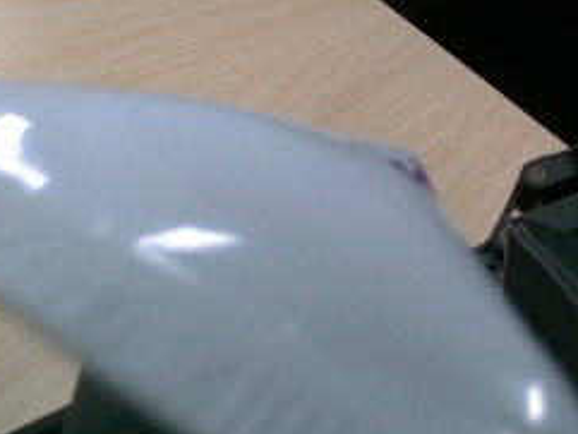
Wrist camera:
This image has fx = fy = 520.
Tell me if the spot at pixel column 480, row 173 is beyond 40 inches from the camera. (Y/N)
N.

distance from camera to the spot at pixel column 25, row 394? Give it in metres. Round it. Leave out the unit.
0.20

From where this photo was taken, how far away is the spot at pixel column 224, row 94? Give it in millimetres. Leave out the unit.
339

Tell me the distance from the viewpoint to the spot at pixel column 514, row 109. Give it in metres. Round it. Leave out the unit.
0.46

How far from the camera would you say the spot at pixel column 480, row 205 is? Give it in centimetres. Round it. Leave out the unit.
35

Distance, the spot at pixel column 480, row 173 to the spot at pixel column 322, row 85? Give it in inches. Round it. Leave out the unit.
5

